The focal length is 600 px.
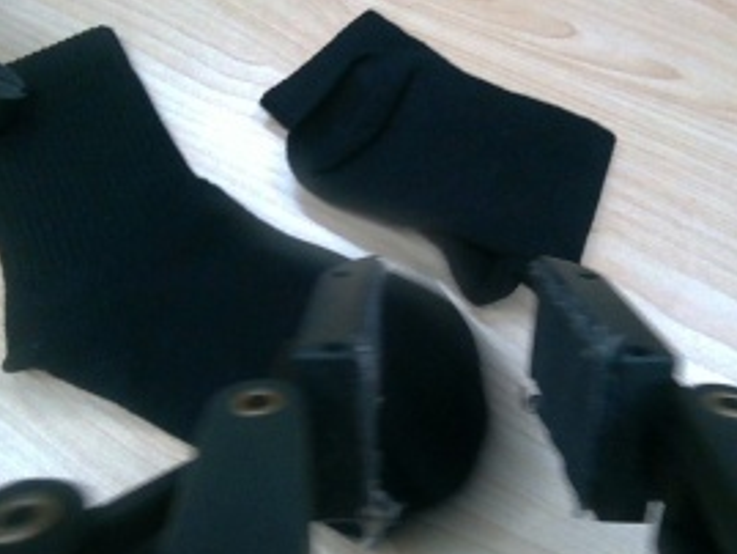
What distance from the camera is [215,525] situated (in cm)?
5.3

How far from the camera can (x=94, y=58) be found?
0.257 metres

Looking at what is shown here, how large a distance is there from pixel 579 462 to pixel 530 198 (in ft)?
0.492

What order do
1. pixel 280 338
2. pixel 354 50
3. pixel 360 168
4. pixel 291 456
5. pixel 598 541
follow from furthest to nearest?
pixel 354 50 > pixel 360 168 > pixel 280 338 > pixel 598 541 > pixel 291 456

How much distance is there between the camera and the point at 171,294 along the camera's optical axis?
8.26 inches

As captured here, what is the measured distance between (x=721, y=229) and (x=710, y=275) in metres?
0.022

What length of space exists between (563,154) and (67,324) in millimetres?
189

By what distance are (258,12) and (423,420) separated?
201 millimetres

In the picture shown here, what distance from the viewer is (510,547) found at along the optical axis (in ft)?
0.577

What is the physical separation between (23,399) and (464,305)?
0.488 ft

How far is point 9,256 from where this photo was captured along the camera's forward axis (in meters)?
0.218

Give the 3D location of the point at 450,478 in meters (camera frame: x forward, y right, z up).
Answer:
(0.178, 0.025, -0.061)

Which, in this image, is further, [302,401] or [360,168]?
[360,168]

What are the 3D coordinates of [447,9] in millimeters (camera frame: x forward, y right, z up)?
(275, 37, 124)

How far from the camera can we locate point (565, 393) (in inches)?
3.34

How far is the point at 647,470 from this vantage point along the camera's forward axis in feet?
0.250

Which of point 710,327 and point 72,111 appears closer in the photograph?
point 710,327

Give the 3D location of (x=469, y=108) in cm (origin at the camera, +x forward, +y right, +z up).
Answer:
(23.6, 4.1, 6.7)

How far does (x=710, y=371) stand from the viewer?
0.651ft

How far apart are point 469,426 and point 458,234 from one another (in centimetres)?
6.6

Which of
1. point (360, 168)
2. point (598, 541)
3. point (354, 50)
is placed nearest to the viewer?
point (598, 541)

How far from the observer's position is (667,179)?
23.3 centimetres
